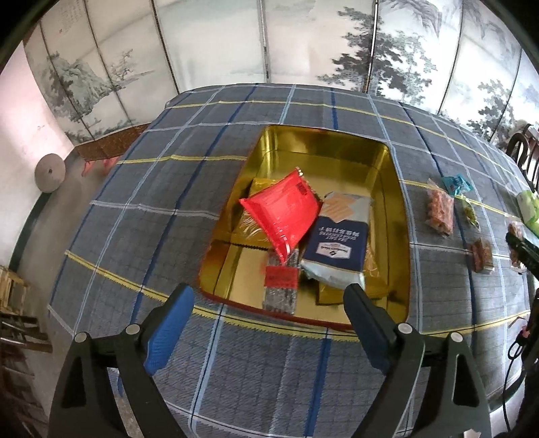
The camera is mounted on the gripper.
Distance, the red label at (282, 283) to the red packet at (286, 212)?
6.4 centimetres.
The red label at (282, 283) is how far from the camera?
16.3 centimetres.
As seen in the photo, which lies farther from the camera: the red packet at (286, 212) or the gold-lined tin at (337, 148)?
The gold-lined tin.
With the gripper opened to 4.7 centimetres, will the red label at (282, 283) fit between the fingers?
Yes.
